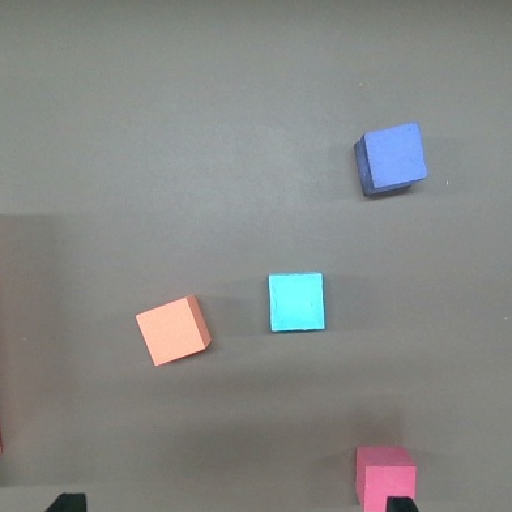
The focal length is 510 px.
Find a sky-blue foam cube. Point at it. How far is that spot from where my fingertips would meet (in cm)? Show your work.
Where the fingertips would meet: at (238, 507), depth ≈ 16.4 cm
Sky-blue foam cube: at (297, 294), depth ≈ 55.0 cm
Forward = object depth - fingertip depth = 55.0 - 16.4 = 38.6 cm
Right of the fingertips ≈ 3.9 cm
Down from the fingertips ≈ -8.6 cm
Total distance = √(forward² + right² + down²) = √(38.6² + 3.9² + (-8.6)²) = 39.7 cm
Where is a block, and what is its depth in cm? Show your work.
Position in the image: (175, 331)
Edges: (146, 341), (203, 319)
Size in the image = √((203 - 146)² + (341 - 319)²) = 61 px
True size ≈ 6.7 cm
Depth = focal length × true size / size in the image = 510 × 6.7 / 61 = 56.0 cm
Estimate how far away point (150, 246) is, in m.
0.60
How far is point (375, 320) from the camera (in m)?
0.61
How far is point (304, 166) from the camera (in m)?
0.59
